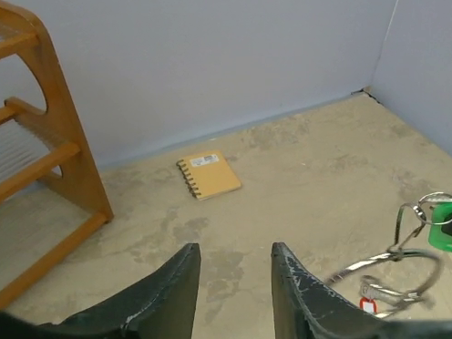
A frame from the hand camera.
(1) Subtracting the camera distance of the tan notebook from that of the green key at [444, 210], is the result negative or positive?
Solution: Negative.
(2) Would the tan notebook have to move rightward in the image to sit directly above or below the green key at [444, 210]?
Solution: Yes.
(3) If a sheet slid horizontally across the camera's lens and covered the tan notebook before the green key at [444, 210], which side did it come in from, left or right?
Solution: Left.
